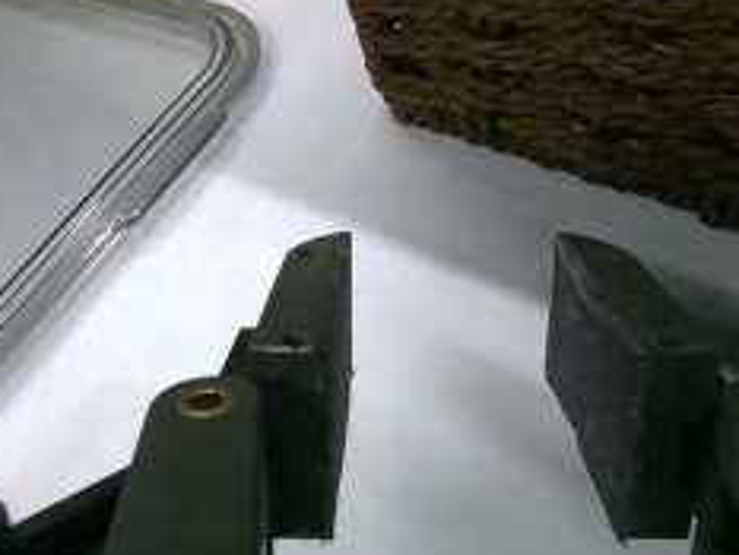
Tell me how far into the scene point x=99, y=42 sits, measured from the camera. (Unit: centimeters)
Approximately 21.7 centimeters
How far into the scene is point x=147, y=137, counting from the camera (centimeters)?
Approximately 18.7 centimeters
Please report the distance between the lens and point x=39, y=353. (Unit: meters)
Approximately 0.157 meters
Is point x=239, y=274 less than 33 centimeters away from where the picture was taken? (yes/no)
Yes
